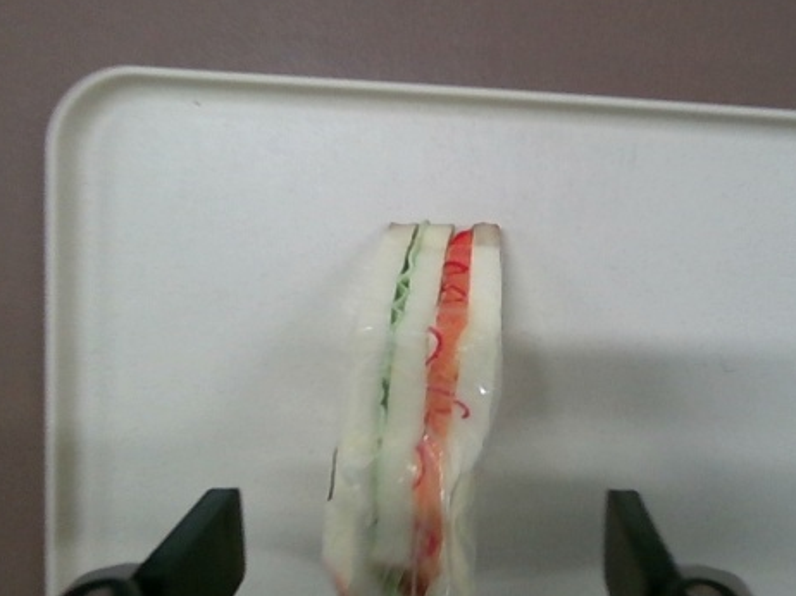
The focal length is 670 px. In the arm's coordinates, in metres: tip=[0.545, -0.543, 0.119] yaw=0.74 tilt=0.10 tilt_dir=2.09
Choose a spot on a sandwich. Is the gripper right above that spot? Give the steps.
Sandwich: pixel (422, 384)
Going straight down, the gripper lands at: (433, 464)
Error right in the picture ≈ -0.004 m
Error up in the picture ≈ 0.020 m
Picture right, in the arm's axes = (cos(yaw), sin(yaw)) = (cos(0.74), sin(0.74)) = (0.738, 0.674)
Picture up, in the arm's axes = (-sin(yaw), cos(yaw)) = (-0.674, 0.738)
Move = error right × picture right + error up × picture up = -0.004 × (0.738, 0.674) + 0.020 × (-0.674, 0.738) = (-0.016, 0.012) m
Goal = tip + move = (0.545, -0.543) + (-0.016, 0.012) = (0.529, -0.531) m
Distance to move = √((-0.016)² + 0.012²) = 0.02000 m
Lined up (within 0.02 m)? 0.02000 ≥ 0.02, so no
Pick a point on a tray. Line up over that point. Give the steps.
Tray: pixel (752, 297)
Going straight down, the gripper lands at: (433, 464)
Error right in the picture ≈ 0.132 m
Error up in the picture ≈ 0.041 m
Picture right, in the arm's axes = (cos(yaw), sin(yaw)) = (cos(0.74), sin(0.74)) = (0.738, 0.674)
Picture up, in the arm's axes = (-sin(yaw), cos(yaw)) = (-0.674, 0.738)
Move = error right × picture right + error up × picture up = 0.132 × (0.738, 0.674) + 0.041 × (-0.674, 0.738) = (0.070, 0.119) m
Goal = tip + move = (0.545, -0.543) + (0.070, 0.119) = (0.615, -0.424) m
Distance to move = √(0.070² + 0.119²) = 0.138 m
Lined up to begin with (within 0.02 m)? 0.138 ≥ 0.02, so no
